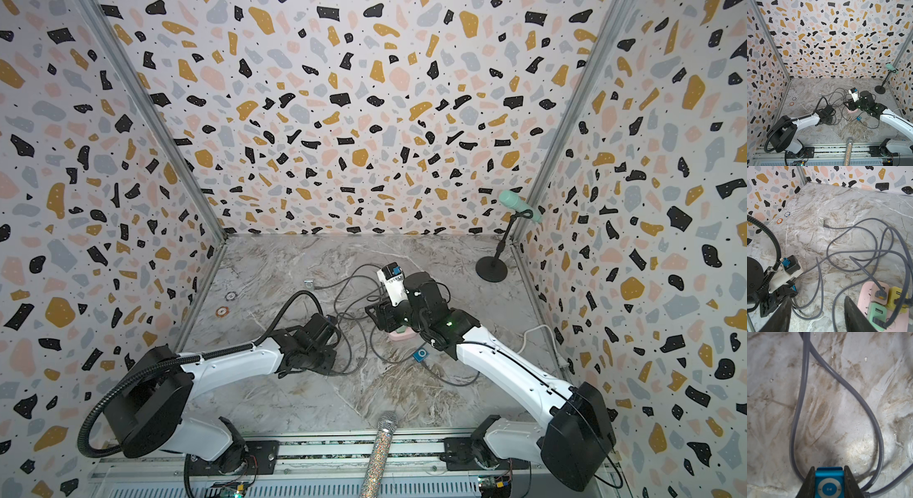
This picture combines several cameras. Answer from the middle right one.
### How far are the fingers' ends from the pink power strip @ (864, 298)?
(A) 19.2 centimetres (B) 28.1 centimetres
A

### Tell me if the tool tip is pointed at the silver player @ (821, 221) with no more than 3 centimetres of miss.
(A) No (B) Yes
B

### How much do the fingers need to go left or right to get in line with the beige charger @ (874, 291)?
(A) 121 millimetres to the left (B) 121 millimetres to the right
B

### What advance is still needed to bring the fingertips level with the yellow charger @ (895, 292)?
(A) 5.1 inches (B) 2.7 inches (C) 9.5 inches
B

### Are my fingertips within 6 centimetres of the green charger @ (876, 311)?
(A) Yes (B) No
B

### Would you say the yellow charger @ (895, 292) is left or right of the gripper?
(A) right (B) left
A

